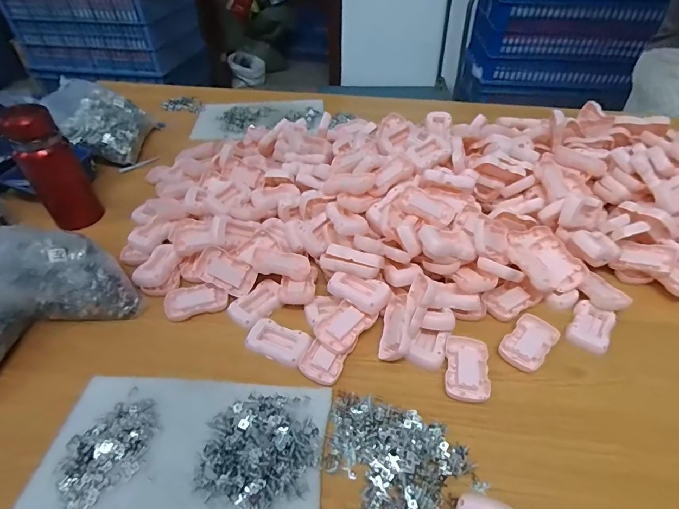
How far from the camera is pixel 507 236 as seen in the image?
663mm

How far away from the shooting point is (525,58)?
2.303m

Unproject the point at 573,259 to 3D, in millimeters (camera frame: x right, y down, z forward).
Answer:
(365, 8, 611)

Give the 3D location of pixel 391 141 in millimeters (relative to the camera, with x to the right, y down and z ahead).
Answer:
(102, -220, 769)

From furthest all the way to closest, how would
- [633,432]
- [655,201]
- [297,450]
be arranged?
1. [655,201]
2. [633,432]
3. [297,450]

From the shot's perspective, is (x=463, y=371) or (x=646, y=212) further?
(x=646, y=212)

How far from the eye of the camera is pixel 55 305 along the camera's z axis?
592mm

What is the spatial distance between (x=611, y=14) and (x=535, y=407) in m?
2.534

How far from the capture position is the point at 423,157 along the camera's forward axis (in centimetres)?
70.9

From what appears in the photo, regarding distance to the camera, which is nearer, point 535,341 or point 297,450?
point 297,450

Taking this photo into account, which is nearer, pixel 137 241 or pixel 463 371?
pixel 463 371

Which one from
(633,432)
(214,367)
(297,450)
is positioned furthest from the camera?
(214,367)

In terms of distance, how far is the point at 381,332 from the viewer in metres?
0.558

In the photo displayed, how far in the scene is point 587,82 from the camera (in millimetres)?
2375

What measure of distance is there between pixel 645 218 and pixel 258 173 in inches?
27.03

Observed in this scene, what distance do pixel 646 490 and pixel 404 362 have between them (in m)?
0.293

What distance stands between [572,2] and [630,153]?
1.940 metres

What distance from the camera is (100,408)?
48.3cm

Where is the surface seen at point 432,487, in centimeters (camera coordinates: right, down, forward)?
(9.9, 24.6, 41.4)

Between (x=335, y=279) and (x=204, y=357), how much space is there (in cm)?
22.8

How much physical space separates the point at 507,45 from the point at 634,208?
1.972 meters

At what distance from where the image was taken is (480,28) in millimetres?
2409

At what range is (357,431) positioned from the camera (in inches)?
18.02
